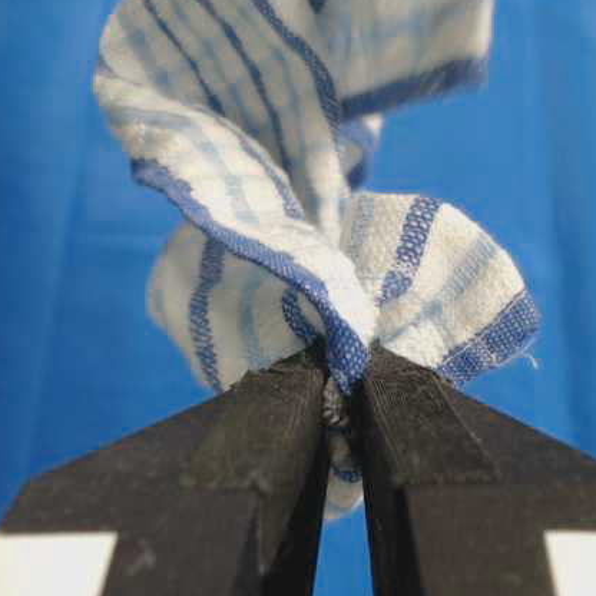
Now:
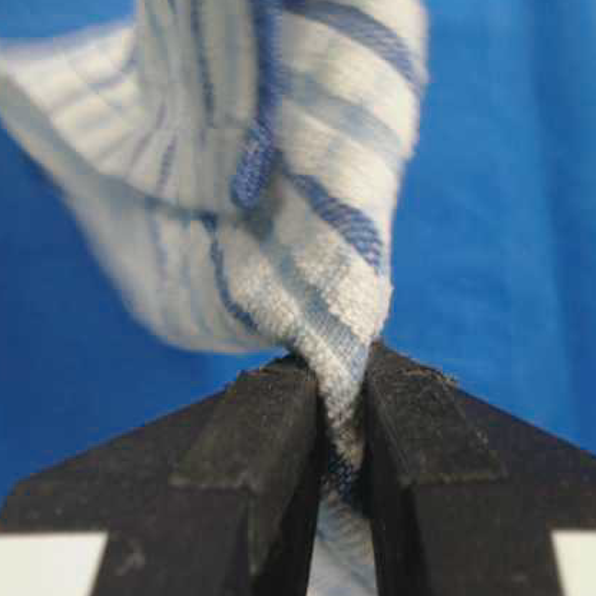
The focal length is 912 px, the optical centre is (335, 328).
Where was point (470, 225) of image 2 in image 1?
[511, 400]
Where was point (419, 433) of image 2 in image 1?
on the gripper
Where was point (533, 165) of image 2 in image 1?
[560, 362]
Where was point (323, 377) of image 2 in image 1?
moved
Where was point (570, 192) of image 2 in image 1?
[587, 384]
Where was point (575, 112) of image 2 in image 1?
[592, 328]
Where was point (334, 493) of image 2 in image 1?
moved
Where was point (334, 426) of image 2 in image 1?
moved
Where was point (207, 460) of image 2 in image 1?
on the gripper
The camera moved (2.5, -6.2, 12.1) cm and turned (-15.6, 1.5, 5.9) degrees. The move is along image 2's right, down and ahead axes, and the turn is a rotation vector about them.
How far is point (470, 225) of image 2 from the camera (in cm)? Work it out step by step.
Same point in image 1: (511, 400)
Lens distortion: small
Corrected for the turn = (511, 400) rotated by (15.6, -1.5, -5.9) degrees = (483, 132)
Disparity in y = 132 − 225 = -93 px
Pixels from centre = 132 − 328 = -196 px
Depth = (focal length × move down − pixels from centre × move ahead) ÷ disparity = (912 × (-6.2) − (-196) × 12.1) ÷ (-93) = (-5654.4 − (-2371.6)) ÷ (-93) = -3282.8 ÷ (-93) = 35.3 cm
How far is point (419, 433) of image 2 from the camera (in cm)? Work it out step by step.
Same point in image 1: it moves with the camera, so can't triangulate
Depth ≈ 10.9 cm
